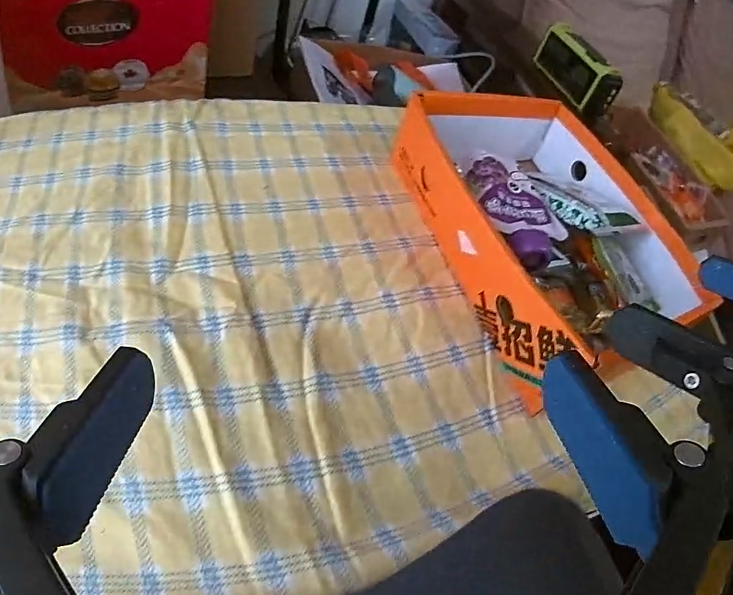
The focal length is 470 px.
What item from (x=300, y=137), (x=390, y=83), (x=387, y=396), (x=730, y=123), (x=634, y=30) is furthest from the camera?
(x=730, y=123)

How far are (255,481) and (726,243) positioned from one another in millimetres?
1221

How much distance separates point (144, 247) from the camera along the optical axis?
28.3 centimetres

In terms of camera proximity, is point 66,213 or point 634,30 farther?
point 634,30

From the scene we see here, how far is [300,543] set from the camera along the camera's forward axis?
207 millimetres

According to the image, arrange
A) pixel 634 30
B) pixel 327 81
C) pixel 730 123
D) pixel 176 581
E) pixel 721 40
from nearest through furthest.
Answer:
pixel 176 581 < pixel 327 81 < pixel 634 30 < pixel 721 40 < pixel 730 123

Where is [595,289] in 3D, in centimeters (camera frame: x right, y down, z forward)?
(17.6, 0.0, 33.4)

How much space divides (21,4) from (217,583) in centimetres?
65.6

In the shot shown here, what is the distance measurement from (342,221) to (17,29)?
0.530 m

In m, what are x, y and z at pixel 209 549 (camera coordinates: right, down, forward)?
(-0.072, 0.124, 0.194)

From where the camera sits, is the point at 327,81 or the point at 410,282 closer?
the point at 410,282

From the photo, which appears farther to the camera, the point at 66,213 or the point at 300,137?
the point at 300,137

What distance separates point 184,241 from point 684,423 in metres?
0.399

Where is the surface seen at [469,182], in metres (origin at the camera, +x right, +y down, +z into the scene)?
(0.079, -0.085, 0.344)

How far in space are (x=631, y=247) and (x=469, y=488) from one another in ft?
0.843

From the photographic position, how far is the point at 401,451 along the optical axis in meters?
0.253

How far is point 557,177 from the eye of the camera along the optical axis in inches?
15.78

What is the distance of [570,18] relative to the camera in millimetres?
818

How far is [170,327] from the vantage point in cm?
25.7

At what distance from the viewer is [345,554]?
0.685ft

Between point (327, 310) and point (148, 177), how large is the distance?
6.65 inches

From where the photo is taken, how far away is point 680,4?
96.5cm

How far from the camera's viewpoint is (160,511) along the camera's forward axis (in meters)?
0.198
